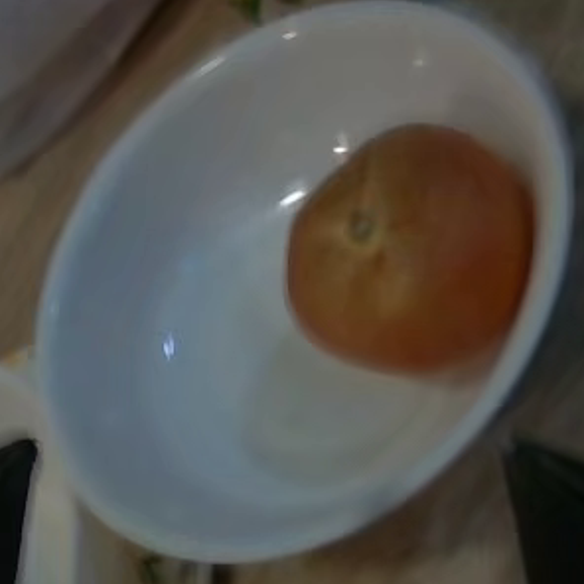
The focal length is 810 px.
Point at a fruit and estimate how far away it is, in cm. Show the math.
Pixel: (411, 247)
Opposite edges: (383, 372), (438, 128)
Apparent size = √((438 − 383)² + (372 − 128)²) = 250 px
Actual size ≈ 5.9 cm
Depth = focal length × actual size / apparent size = 810 × 5.9 / 250 = 19.1 cm
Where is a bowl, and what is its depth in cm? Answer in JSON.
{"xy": [156, 354], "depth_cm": 25.7}
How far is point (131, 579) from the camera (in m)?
0.237
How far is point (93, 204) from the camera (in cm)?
25.2
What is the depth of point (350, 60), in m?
0.225
